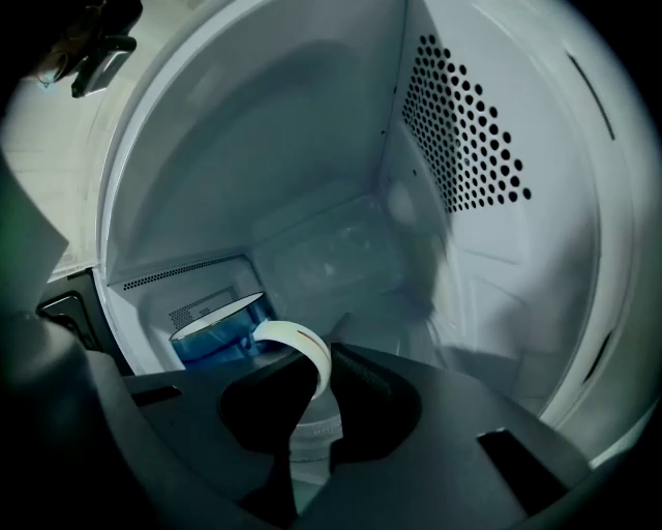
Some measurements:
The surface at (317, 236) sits 26.9 centimeters from the camera.
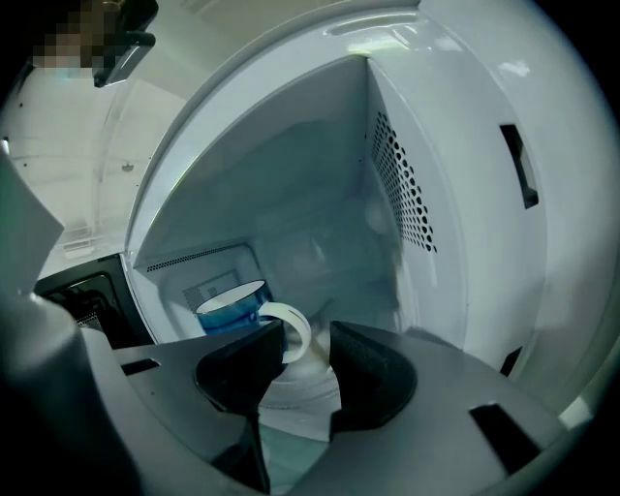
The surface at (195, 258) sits 23.3 centimeters from the camera.
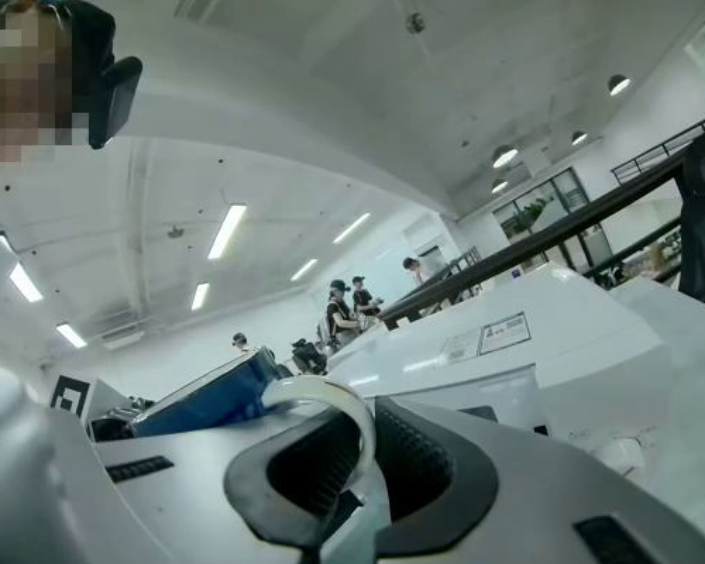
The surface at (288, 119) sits 109.8 centimeters from the camera.
